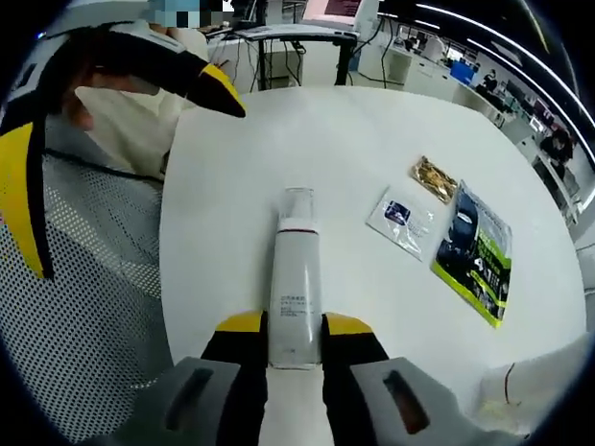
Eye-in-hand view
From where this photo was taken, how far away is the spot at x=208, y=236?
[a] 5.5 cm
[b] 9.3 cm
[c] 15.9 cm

c

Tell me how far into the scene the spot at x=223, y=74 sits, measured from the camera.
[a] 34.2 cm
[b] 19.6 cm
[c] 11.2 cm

c

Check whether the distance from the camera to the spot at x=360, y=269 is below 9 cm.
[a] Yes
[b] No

b

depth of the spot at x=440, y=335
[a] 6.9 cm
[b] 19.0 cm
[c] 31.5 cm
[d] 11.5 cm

d

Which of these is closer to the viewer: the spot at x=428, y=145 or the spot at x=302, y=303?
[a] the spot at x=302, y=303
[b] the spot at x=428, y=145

a

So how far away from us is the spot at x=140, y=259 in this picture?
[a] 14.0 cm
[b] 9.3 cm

a

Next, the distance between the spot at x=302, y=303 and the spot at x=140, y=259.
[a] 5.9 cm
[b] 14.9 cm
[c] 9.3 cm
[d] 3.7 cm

b

